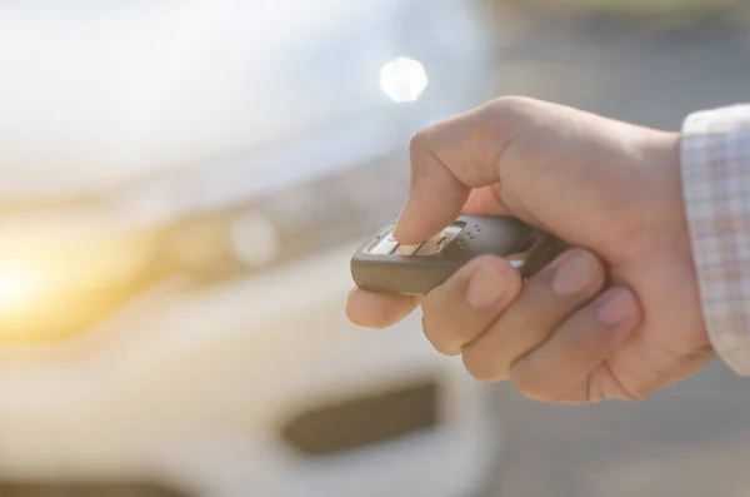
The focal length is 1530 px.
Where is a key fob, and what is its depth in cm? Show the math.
Location: (449, 254)
Opposite edges: (351, 269), (561, 242)
Span in pixels = sqrt((561 - 351)^2 + (269 - 242)^2) = 212 px
Physical span ≈ 6.3 cm
Distance = focal length * physical span / span in pixels = 1530 * 6.3 / 212 = 45.5 cm
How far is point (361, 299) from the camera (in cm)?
46.9
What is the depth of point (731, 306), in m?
0.435
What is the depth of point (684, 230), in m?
0.447
